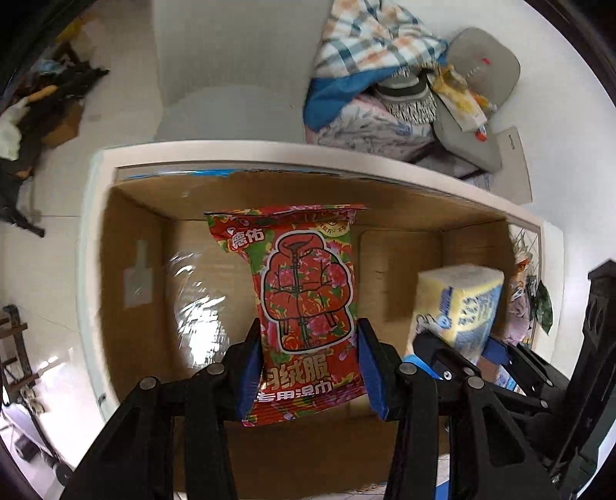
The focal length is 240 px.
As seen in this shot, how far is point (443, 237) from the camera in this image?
0.859 ft

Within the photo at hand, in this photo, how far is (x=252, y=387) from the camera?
0.087 m

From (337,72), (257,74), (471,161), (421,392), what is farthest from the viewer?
(471,161)

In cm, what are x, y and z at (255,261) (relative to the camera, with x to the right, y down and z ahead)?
(-2.5, 0.0, 10.7)

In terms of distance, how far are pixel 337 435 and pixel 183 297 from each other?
8.83 inches

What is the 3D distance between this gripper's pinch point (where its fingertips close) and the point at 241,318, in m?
0.112

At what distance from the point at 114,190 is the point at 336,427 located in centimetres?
31.2

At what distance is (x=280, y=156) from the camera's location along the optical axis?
230 millimetres

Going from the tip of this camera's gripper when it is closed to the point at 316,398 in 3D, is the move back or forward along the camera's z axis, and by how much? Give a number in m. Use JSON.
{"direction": "back", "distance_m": 0.022}

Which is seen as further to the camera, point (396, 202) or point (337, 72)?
point (337, 72)

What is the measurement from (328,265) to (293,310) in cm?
2.7

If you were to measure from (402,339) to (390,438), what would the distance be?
4.79 inches

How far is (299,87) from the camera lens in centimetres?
47.5

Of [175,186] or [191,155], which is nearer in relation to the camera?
[175,186]

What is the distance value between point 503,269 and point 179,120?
2.287ft

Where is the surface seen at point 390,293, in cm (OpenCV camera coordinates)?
(9.1, 3.5, 25.2)

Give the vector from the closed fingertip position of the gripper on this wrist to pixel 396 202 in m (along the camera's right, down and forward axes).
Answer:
(0.068, -0.080, 0.040)

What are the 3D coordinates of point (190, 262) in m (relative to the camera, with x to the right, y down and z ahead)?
(-0.115, 0.001, 0.208)

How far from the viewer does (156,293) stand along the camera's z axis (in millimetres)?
180

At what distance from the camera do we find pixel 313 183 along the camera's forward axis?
0.454ft

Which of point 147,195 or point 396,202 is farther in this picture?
point 396,202

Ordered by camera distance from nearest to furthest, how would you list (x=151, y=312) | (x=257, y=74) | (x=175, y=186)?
(x=175, y=186) < (x=151, y=312) < (x=257, y=74)

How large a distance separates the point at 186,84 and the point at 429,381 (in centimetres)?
70.0

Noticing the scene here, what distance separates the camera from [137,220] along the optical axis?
14.1 cm

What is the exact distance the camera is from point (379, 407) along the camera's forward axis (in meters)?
0.072

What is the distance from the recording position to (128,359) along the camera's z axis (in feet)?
0.408

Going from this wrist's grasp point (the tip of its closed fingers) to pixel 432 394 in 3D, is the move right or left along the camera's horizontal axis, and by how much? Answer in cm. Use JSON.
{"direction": "right", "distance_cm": 4.2}
